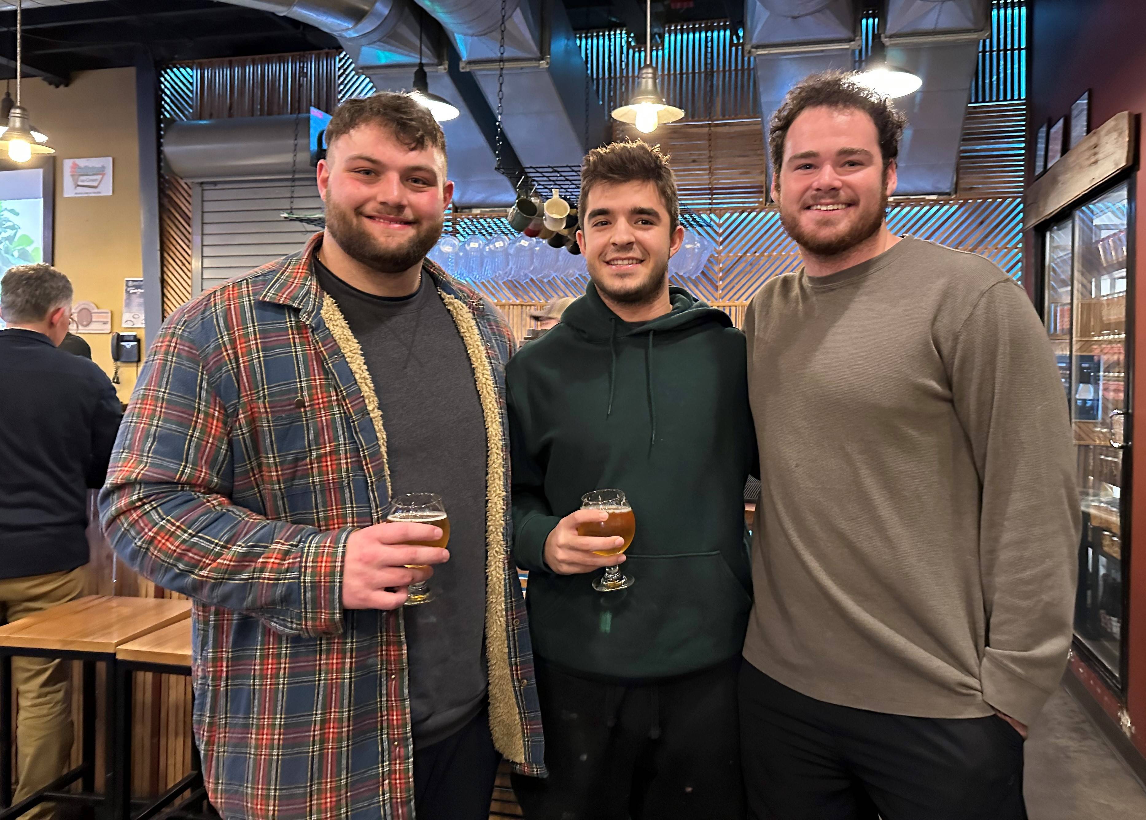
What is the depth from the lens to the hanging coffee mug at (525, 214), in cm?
496.1
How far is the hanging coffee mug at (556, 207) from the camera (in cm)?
512.9
